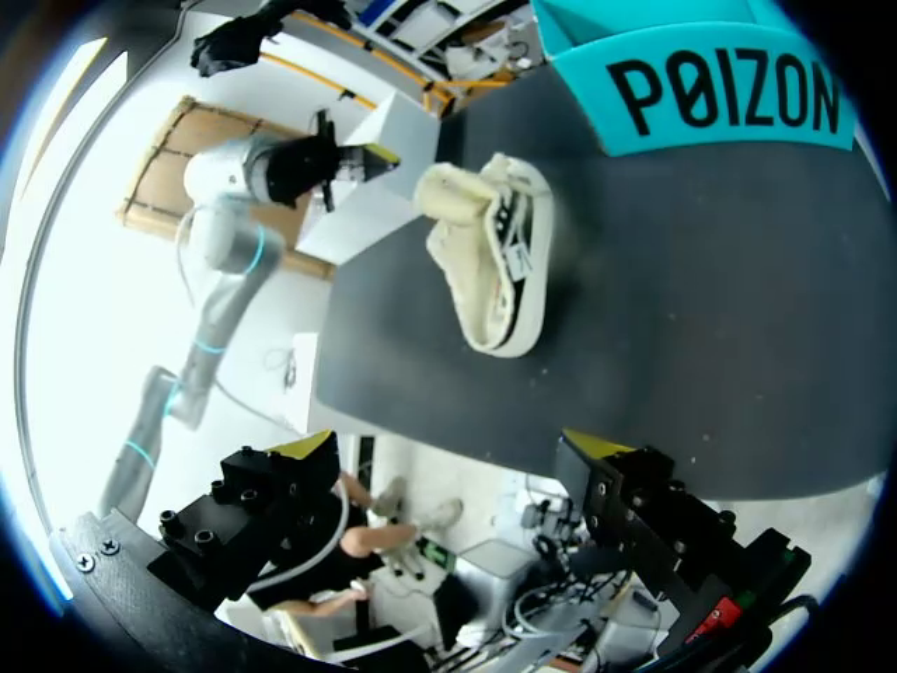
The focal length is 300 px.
(1) How far does the shoe at x=491, y=237 lie from the point of view of this shot? Write numbers in words.
Solution: twenty-seven centimetres
(2) Set the gripper width for the shoe at x=491, y=237: how wide is it? Write numbers in words.
Solution: twelve centimetres
(3) Range to the sneaker at x=387, y=501? Write numbers in words.
Solution: one hundred forty-eight centimetres
(4) Estimate how far the shoe at x=491, y=237 lies from the sneaker at x=387, y=501 in the physical scene. Write numbers in words.
Solution: one hundred sixty-five centimetres
